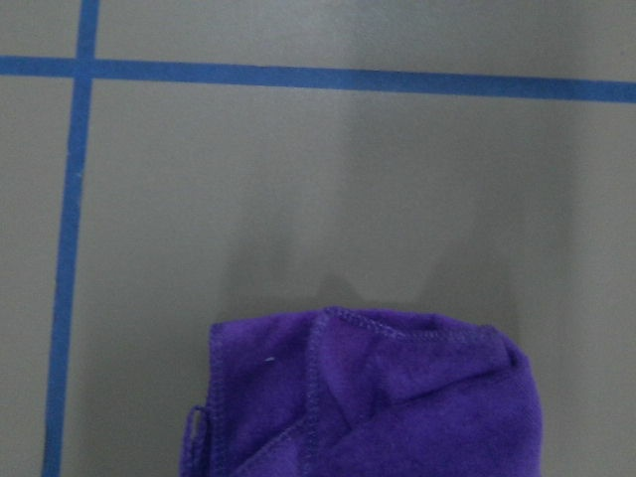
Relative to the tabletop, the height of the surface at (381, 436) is 1.1 in.
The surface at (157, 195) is 0.0 in above the tabletop.
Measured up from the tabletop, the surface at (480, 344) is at 1.3 in.
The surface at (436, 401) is 1.2 in above the tabletop.
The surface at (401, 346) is 0.8 in above the tabletop.
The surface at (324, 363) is 0.7 in above the tabletop.
